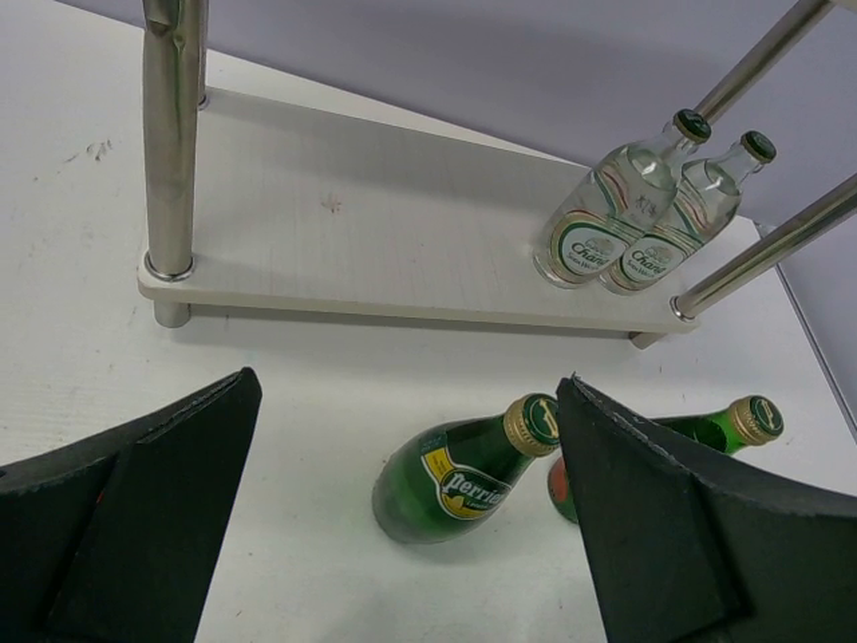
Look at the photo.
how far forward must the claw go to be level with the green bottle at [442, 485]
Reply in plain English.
Measured along the approach axis, the fingertips are short of the green bottle at [442, 485] by 34 mm.
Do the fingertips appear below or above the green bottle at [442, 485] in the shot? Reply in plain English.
In the shot, the fingertips are above the green bottle at [442, 485].
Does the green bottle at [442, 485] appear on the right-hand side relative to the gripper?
Yep.
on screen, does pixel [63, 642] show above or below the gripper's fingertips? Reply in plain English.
In the image, pixel [63, 642] is below the gripper's fingertips.
